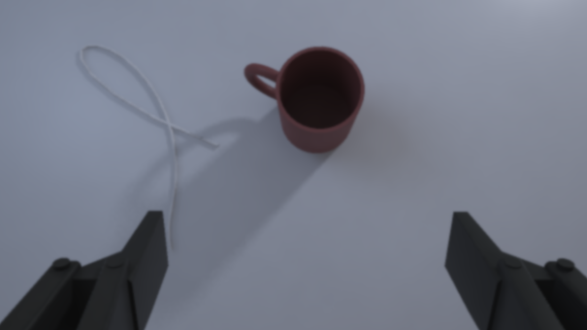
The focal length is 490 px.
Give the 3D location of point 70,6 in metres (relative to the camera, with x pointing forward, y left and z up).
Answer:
(0.506, 0.233, 0.166)

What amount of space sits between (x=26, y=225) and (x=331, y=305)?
1.000 ft

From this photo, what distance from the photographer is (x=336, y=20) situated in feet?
1.635

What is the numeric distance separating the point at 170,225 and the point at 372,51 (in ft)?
0.865

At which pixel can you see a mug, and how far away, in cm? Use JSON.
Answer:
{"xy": [313, 96], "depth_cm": 48.3}

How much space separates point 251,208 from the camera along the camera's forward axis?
472 mm

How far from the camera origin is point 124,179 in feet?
1.570

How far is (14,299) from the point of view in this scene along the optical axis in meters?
0.464

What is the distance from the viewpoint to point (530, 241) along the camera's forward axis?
0.463 meters

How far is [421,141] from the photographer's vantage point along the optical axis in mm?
478

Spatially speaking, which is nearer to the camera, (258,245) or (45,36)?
(258,245)

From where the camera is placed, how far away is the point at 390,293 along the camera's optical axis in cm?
45.8

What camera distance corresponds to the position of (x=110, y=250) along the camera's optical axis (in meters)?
0.469

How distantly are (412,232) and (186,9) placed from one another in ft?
1.051

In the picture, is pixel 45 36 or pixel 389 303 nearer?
pixel 389 303

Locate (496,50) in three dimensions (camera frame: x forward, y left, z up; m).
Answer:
(0.490, -0.204, 0.114)

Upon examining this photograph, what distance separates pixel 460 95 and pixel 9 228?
46.2 cm
